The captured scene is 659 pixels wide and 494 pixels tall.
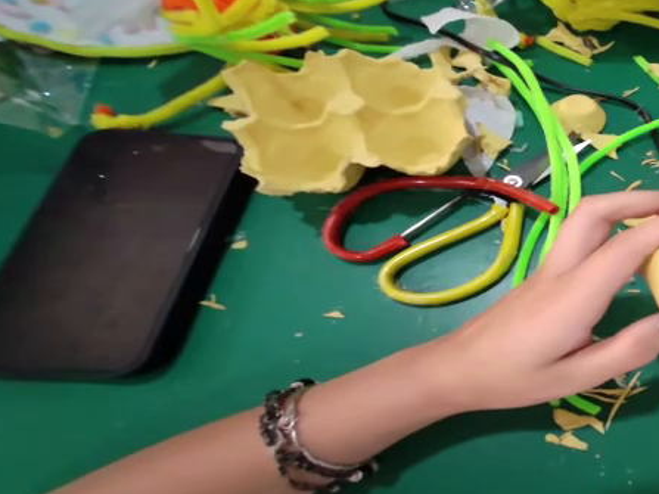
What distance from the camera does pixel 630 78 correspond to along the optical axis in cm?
29.0

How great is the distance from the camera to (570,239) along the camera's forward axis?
0.158m

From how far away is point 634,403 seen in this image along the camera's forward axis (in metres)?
0.200

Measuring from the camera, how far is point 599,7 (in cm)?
28.9

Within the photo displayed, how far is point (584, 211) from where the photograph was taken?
15.5 cm

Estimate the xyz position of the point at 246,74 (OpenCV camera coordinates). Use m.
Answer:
(-0.036, -0.120, 0.335)

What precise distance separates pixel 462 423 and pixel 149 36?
35.4cm

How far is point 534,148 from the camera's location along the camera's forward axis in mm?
286

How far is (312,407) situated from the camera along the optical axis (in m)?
0.212

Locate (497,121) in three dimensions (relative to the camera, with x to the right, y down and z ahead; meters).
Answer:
(0.087, -0.104, 0.301)

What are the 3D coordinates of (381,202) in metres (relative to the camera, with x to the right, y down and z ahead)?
(0.024, -0.034, 0.307)

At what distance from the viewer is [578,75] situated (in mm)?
306

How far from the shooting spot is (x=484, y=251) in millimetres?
273
